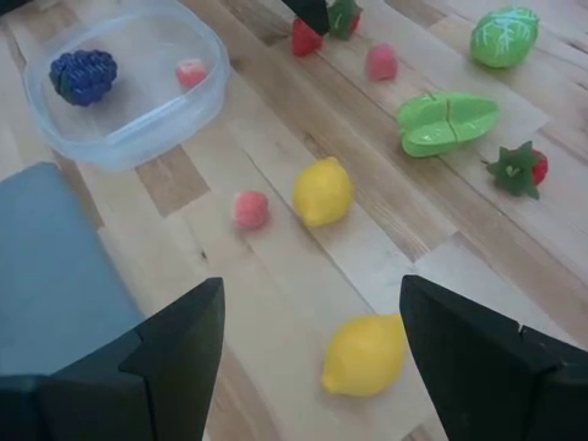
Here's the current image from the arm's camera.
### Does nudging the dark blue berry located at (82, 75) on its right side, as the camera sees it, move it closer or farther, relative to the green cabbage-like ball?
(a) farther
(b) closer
a

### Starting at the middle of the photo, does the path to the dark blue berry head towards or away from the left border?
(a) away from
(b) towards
b

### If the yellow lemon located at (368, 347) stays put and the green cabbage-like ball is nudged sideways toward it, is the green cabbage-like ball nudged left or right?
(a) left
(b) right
a

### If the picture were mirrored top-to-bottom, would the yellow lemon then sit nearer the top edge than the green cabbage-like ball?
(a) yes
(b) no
a

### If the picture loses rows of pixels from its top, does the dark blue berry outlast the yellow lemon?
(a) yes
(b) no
b

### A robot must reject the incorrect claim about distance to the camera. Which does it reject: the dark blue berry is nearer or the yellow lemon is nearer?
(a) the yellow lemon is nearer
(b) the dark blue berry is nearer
b

